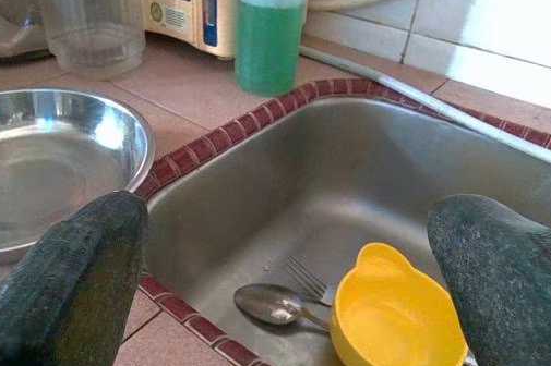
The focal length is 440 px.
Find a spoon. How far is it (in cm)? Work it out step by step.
Position in the image: (270, 304)
Edges: (279, 326), (284, 287)
Apparent size = √((284 − 279)² + (326 − 287)²) = 39 px
Real size ≈ 3.9 cm
Distance from the camera = focal length × real size / apparent size = 440 × 3.9 / 39 = 44.0 cm
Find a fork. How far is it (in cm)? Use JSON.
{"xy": [308, 279], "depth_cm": 44.9}
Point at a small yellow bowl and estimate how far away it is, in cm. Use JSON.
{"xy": [396, 330], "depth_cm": 39.0}
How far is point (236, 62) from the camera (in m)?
0.424
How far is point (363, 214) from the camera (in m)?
0.496
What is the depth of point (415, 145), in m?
0.441
